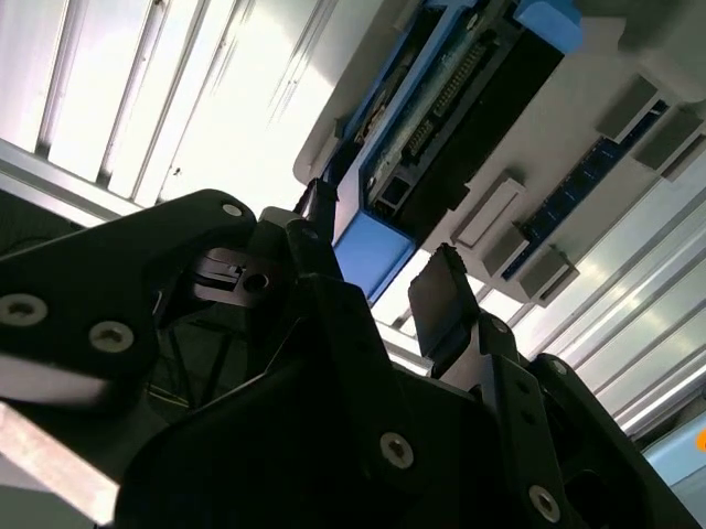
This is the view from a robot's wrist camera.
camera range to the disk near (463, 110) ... 119 millimetres
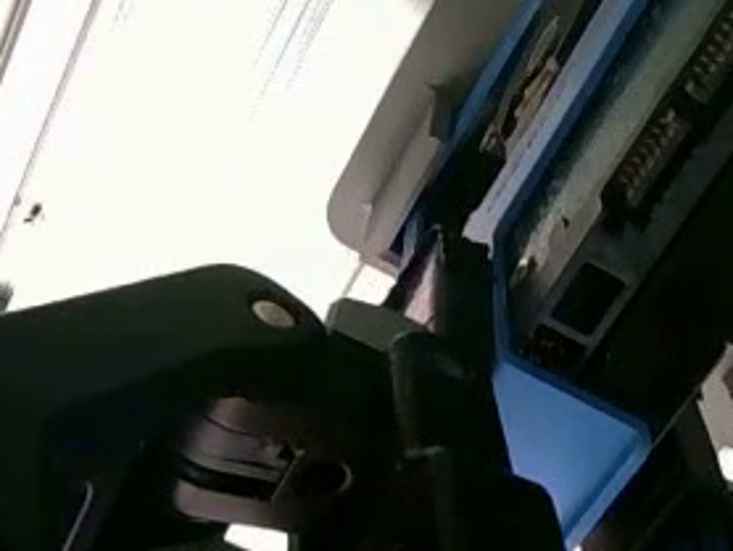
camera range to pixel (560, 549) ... 87 millimetres
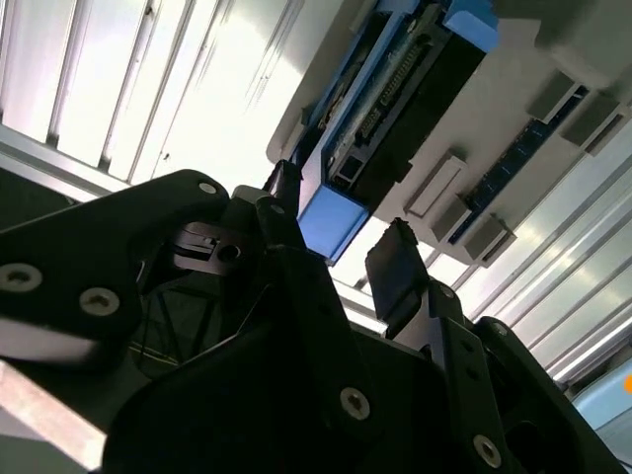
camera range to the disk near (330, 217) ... 148 millimetres
